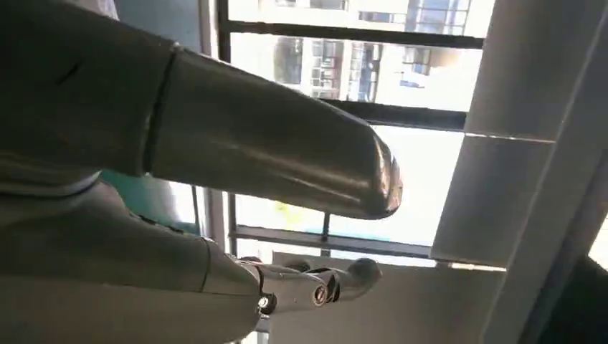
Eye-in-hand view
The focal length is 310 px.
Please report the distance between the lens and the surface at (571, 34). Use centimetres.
Relative to the camera, the surface at (571, 34) sits at a depth of 136.9cm.

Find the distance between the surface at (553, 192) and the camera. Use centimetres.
Relative to the camera, the surface at (553, 192) sits at a depth of 154.5cm.

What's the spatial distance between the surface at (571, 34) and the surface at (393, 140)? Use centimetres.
The estimated distance from the surface at (393, 140) to the surface at (571, 34) is 95.0cm.

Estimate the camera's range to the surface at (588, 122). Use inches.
From the viewpoint of this photo, the surface at (588, 122) is 56.2in away.

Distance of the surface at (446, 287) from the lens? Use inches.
Relative to the camera, the surface at (446, 287) sits at a depth of 74.0in.

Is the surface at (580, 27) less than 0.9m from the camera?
No

